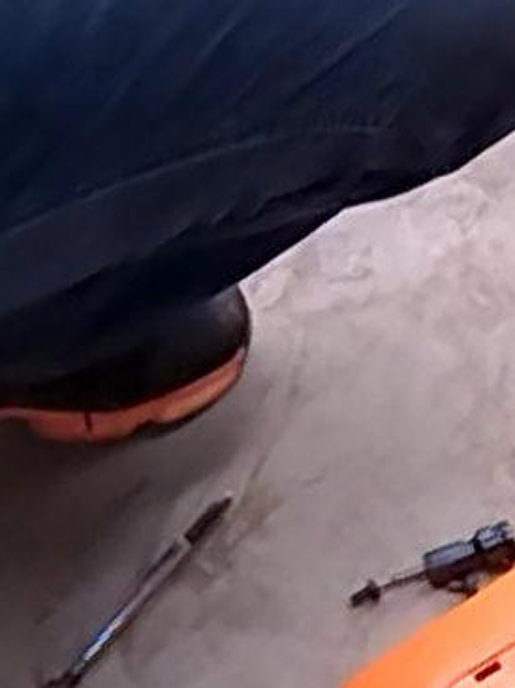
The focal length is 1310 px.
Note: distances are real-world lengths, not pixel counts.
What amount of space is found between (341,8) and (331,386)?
0.37m

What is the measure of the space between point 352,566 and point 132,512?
0.430 ft

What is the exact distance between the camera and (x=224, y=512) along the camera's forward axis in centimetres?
74.1

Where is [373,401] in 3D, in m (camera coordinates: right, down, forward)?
(0.068, 0.034, 0.771)

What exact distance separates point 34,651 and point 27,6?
377mm

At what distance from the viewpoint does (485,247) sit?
82.2 cm

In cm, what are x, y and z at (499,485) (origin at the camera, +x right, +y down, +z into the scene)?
(13.7, 8.0, 73.6)

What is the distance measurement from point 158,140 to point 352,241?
39.1 cm

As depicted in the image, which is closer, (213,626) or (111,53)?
(111,53)

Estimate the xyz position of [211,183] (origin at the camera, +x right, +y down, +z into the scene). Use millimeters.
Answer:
(-16, -58, 475)

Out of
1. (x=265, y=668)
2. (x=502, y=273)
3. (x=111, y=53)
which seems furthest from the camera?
(x=502, y=273)

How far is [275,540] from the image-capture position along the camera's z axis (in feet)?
2.38

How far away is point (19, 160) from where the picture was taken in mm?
460

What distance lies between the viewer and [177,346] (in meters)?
0.74

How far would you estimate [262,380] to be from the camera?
78.2 centimetres

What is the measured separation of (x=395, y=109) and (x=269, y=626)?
1.105 feet

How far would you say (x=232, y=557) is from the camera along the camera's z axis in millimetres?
723

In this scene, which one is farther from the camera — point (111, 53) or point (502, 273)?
point (502, 273)

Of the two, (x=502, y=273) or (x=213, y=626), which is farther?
(x=502, y=273)

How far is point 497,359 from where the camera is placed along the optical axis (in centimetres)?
77.1

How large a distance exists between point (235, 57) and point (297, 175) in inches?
2.23

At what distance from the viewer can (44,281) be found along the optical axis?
0.51 m

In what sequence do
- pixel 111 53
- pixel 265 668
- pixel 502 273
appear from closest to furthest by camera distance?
pixel 111 53 → pixel 265 668 → pixel 502 273
